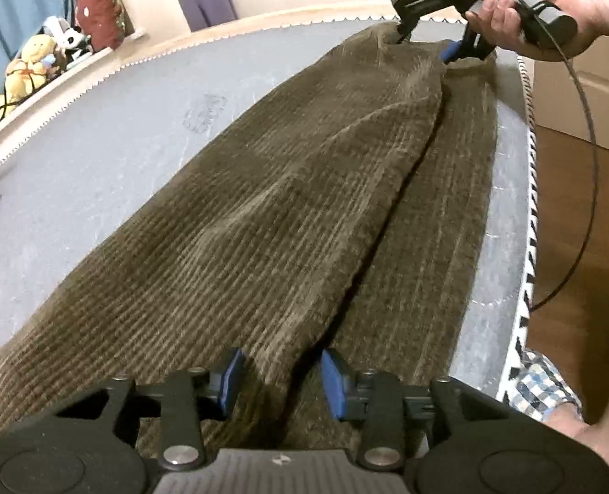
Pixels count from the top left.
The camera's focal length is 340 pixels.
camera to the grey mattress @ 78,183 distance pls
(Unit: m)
That's 0.442 m.
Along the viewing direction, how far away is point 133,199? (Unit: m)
0.343 m or so.
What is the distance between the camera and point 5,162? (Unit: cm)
90.1 cm.
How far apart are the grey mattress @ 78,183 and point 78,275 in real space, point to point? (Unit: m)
Straight line: 0.337 m.
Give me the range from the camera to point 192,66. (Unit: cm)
Estimated at 77.1 cm.
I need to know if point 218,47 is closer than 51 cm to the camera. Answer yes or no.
No
